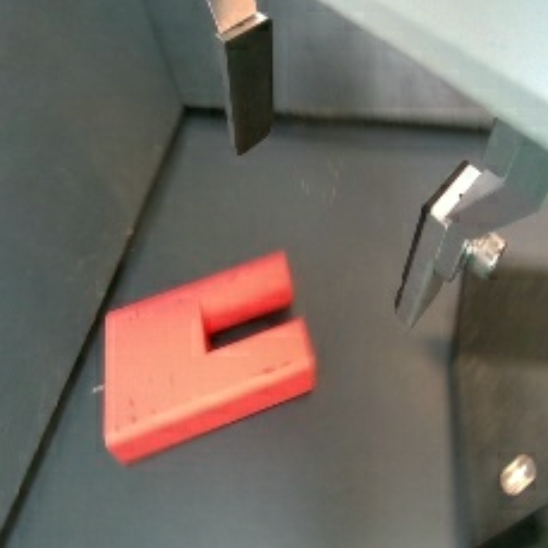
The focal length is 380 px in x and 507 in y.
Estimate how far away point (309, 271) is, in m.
0.237
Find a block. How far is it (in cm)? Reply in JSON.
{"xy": [163, 384], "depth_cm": 18.2}
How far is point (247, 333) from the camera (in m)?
0.219
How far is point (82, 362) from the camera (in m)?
0.215
